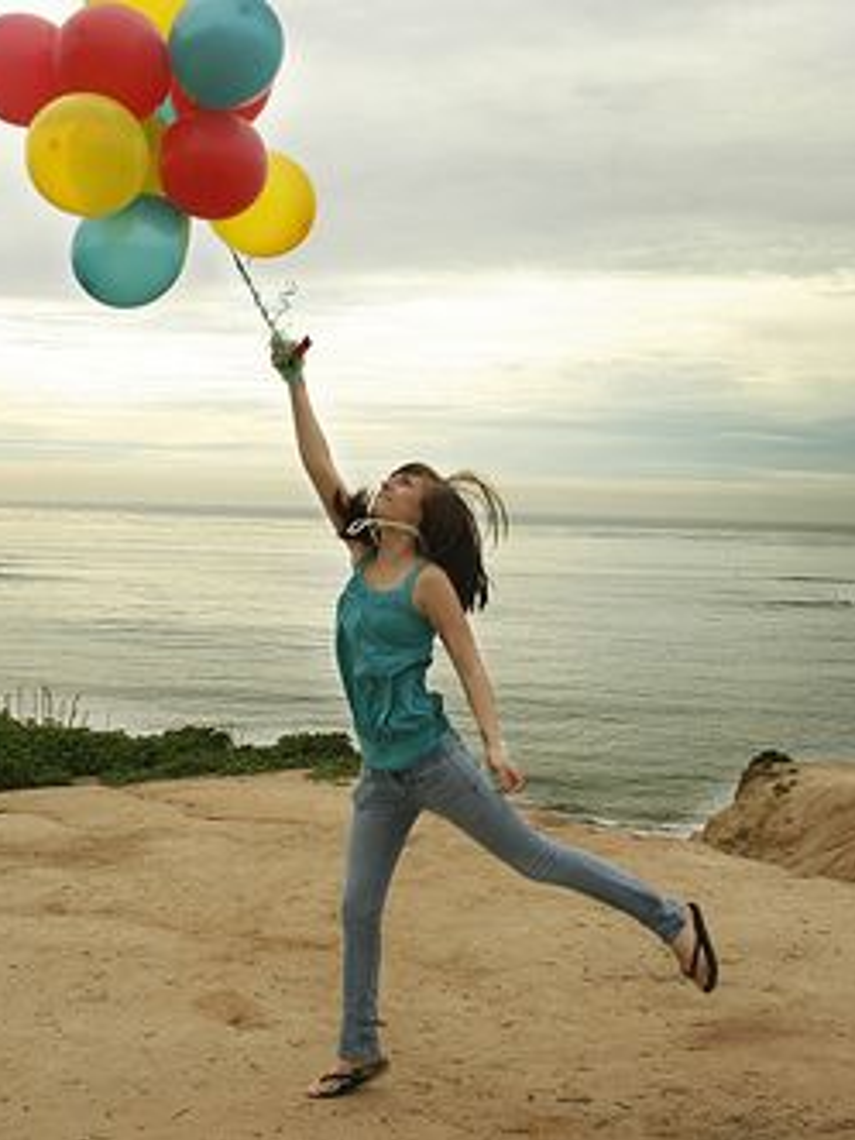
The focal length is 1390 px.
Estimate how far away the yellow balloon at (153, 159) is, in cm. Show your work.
Opposite edges: (154, 116), (151, 196)
Actual size ≈ 34.2 cm
Apparent size = √((154 - 151)² + (196 - 116)²) = 80 px
Distance = focal length · actual size / apparent size = 1390 · 34.2 / 80 = 594.2 cm
